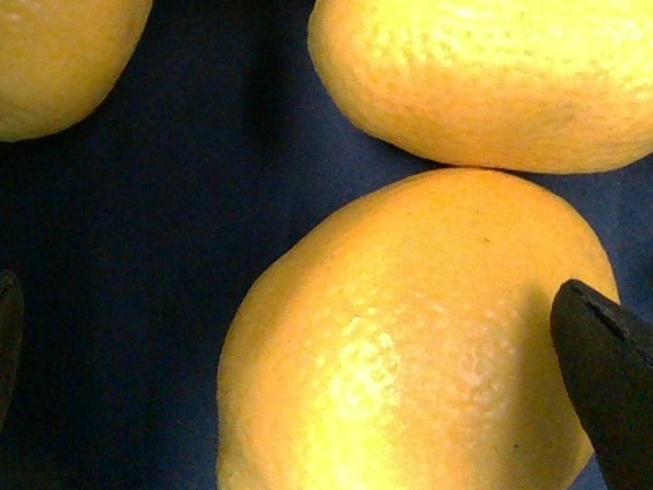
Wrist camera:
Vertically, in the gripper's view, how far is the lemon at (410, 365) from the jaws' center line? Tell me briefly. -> Estimate: 0.6 centimeters down.
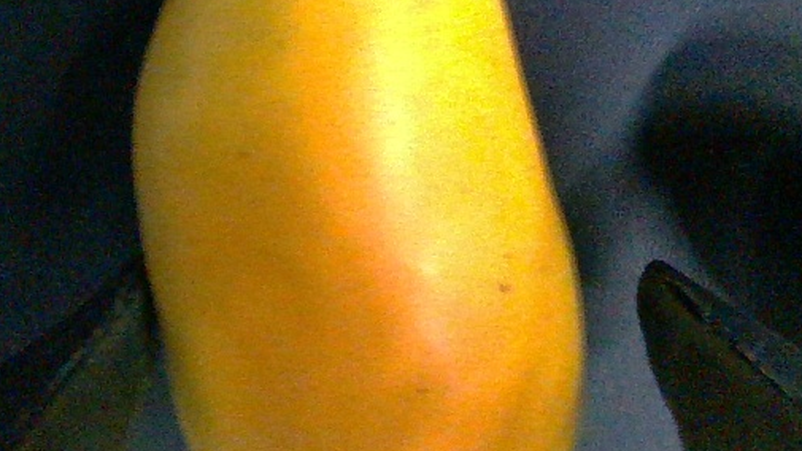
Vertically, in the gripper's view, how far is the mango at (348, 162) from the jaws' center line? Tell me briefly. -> Estimate: 3.2 centimeters up.
